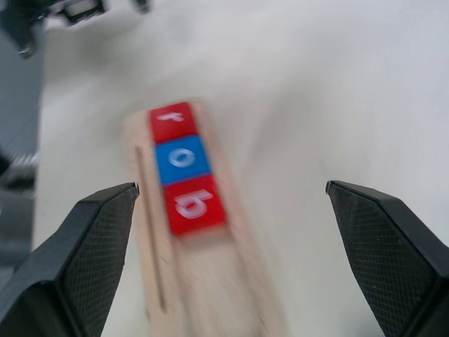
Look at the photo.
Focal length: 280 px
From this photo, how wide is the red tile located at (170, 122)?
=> 3.3 centimeters.
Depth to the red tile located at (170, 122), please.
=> 21.0 centimeters.
